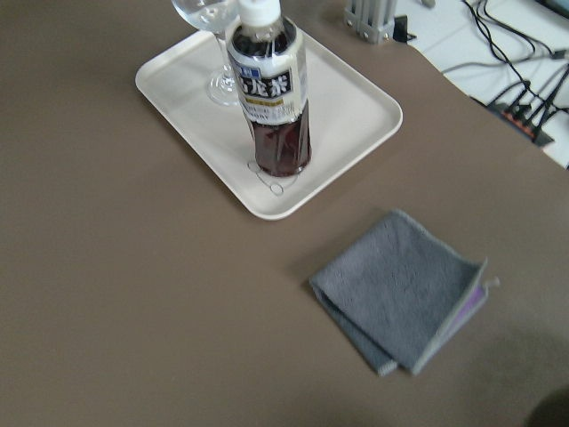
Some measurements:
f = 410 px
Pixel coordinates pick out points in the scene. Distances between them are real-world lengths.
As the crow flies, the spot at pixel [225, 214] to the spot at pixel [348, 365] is 20.6cm.
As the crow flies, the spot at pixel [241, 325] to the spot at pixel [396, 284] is 15.9cm.
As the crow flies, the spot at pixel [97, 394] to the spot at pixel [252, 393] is 14.6cm.
